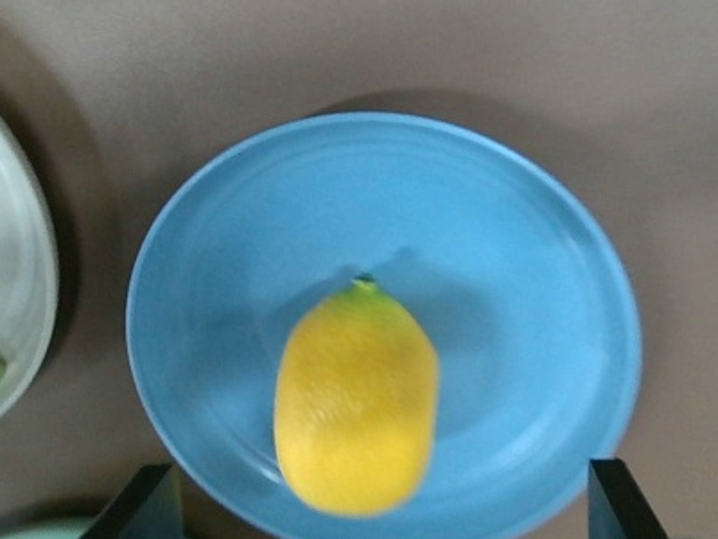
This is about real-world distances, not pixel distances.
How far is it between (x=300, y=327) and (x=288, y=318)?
0.037 meters

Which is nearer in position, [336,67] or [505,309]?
[336,67]

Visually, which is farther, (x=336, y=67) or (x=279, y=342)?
(x=279, y=342)

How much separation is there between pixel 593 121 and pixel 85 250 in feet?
0.694

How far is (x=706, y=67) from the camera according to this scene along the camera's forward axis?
0.752 feet

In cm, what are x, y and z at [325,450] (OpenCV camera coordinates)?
(-1.0, 5.9, 23.4)

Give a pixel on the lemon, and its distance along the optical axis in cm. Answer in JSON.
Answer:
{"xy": [356, 394], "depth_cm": 23.3}

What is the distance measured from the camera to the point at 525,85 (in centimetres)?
24.3

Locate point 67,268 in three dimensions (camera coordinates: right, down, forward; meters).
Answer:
(-0.122, -0.001, 0.306)

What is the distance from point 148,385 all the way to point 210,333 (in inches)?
1.26

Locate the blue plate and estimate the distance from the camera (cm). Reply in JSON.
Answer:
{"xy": [517, 286], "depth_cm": 26.7}

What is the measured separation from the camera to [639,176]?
0.818 ft

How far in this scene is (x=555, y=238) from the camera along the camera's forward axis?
0.251 metres

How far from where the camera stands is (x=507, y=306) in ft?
0.890

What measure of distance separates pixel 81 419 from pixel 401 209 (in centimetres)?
18.5

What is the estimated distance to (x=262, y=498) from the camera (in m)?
0.318

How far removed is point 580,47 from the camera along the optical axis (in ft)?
0.767

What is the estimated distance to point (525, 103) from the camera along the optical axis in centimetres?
24.5

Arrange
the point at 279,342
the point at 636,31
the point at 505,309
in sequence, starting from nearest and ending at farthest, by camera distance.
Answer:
the point at 636,31 → the point at 505,309 → the point at 279,342
